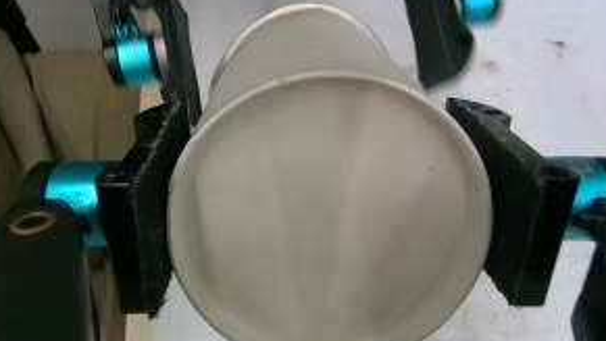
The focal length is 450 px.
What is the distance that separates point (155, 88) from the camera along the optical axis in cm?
28.3

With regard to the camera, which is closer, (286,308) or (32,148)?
(286,308)

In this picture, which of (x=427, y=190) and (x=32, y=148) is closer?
(x=427, y=190)

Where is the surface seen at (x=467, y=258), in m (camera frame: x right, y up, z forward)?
(0.031, -0.016, 0.086)

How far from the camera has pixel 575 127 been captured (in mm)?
277

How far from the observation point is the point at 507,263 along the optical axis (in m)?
0.086

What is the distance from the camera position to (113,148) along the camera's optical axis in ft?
1.231

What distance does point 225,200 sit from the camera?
8.2cm

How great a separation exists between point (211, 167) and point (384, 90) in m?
0.032

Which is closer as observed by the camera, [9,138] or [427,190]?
[427,190]

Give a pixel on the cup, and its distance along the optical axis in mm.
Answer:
(330,221), 83 mm

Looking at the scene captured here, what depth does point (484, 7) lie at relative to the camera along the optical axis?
0.483 ft

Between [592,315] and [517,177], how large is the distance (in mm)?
25

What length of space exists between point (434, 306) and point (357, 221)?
0.024 m

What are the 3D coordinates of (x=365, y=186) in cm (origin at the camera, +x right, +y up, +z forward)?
(1.1, -0.3, 8.1)

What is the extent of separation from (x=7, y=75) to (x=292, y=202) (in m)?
0.381

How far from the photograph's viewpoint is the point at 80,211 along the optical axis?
77 mm

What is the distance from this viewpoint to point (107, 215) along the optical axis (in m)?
0.076
